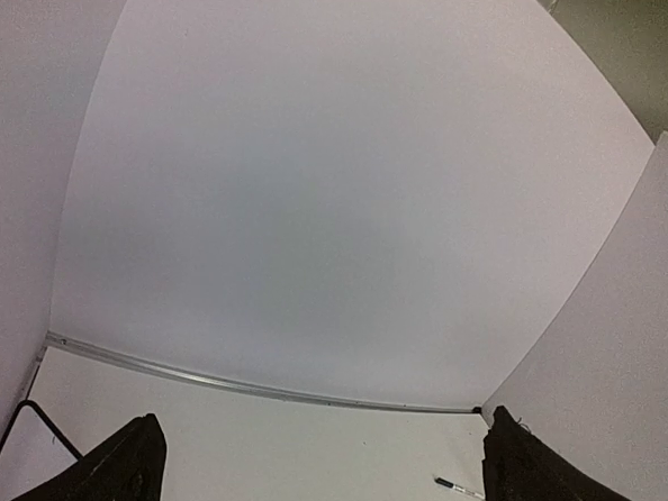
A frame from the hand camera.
Input: How far back from the lens is the surface at <126, 158>?
A. 3 inches
B. 19 inches
C. 10 inches
D. 5 inches
Output: B
Input: i need the depth for the surface at <554, 271>
A. 33 inches
B. 123 inches
C. 64 inches
D. 17 inches
Output: A
Input: What depth would a depth sensor at the camera report for the surface at <386, 180>?
A. 24 inches
B. 8 inches
C. 14 inches
Output: A
Input: From this vantage point, how far off is the surface at <252, 34>?
A. 18 inches
B. 37 inches
Output: A
